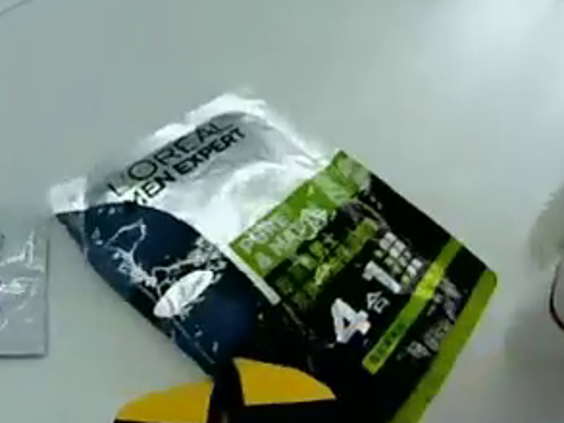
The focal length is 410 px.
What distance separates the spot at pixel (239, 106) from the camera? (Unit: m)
It's roughly 0.200 meters from the lens.
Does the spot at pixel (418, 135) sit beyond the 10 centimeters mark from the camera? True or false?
True.
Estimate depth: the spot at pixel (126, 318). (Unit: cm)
It's 13.1 centimeters away.
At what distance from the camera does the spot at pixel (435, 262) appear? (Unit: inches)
It's roughly 6.5 inches from the lens.
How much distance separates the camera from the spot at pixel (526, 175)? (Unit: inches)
The camera is 8.5 inches from the spot at pixel (526, 175).
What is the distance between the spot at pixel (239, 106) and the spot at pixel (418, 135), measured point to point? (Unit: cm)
About 9.9 centimeters, straight-line.
